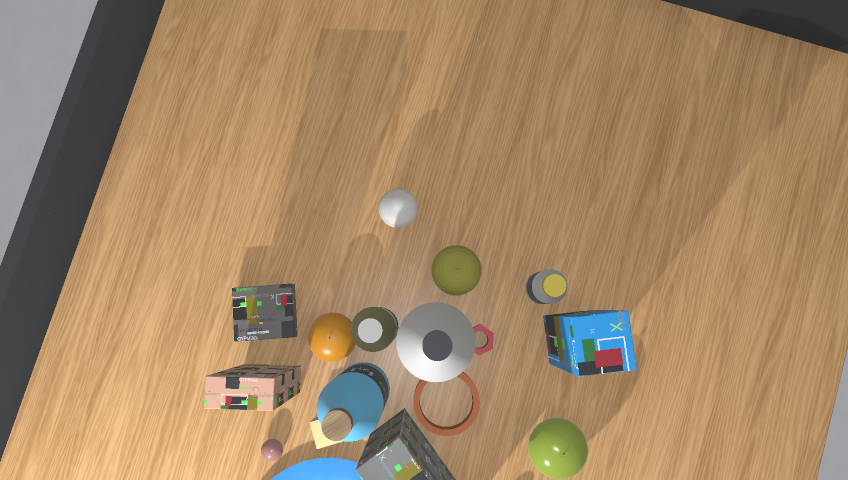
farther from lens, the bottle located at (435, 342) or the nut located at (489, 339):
the nut
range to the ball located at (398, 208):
92.8 cm
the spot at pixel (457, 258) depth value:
91.4 cm
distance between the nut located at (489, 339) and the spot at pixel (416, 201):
22.3 cm
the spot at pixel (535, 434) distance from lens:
90.4 cm
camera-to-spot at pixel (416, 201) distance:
95.3 cm
